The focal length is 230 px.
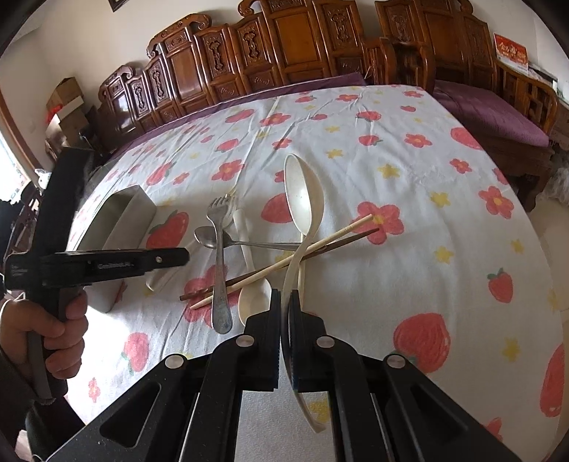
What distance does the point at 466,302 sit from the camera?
5.39 inches

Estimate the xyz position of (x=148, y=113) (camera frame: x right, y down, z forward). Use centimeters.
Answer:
(-98.6, -87.1, 127.2)

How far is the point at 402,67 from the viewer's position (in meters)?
0.621

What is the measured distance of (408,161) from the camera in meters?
0.259

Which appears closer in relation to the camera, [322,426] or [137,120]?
[322,426]

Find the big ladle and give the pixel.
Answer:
[304, 199]

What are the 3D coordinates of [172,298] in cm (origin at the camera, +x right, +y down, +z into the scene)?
(-12.3, 7.2, 21.8)

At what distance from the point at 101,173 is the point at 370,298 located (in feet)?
3.549

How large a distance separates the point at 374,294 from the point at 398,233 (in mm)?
67

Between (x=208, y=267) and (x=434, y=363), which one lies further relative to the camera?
(x=208, y=267)

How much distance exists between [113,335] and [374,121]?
0.517m

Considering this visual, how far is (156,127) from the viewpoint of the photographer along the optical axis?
4.380 feet

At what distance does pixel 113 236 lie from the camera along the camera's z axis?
0.248 meters

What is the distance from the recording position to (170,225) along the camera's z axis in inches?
11.84

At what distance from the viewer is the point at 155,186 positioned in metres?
0.403

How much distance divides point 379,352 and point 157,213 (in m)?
0.364

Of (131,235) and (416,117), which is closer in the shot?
(131,235)

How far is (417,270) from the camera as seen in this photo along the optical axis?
17.0cm

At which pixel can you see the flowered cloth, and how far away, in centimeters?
(414, 251), 18.2 centimeters
